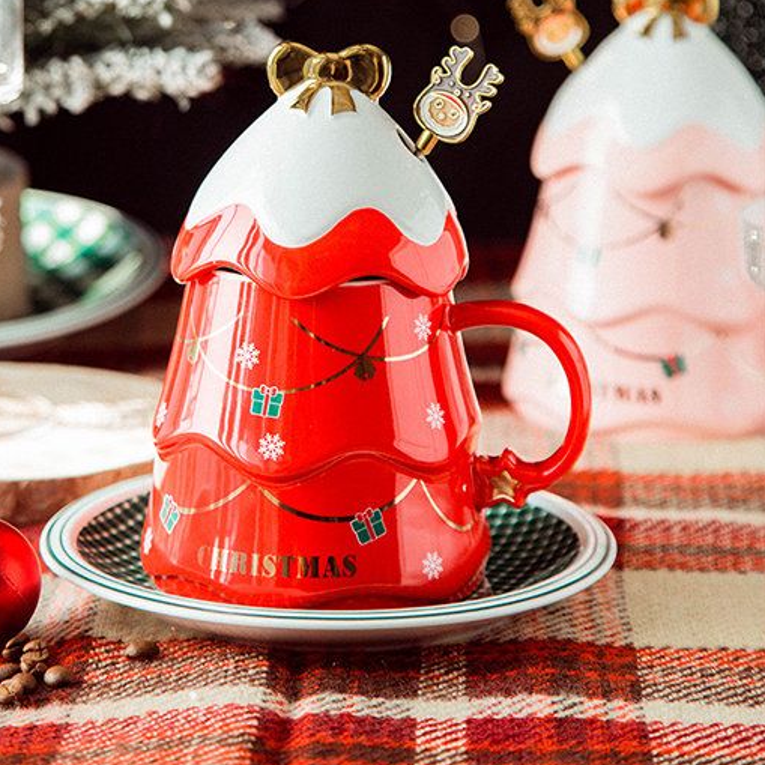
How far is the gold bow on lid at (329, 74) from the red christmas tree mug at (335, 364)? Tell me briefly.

Best guess: 8 cm.

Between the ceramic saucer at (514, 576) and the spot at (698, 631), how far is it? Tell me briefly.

Looks like 6 cm.

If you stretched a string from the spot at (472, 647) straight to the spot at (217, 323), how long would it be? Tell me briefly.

Straight line: 12 cm.

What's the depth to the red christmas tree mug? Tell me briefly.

Roughly 72 cm from the viewpoint.

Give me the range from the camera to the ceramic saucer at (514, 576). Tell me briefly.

Depth: 77 cm.

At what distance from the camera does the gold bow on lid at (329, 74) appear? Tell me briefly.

That's 73 cm.

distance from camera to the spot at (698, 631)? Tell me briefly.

Looks like 76 cm.

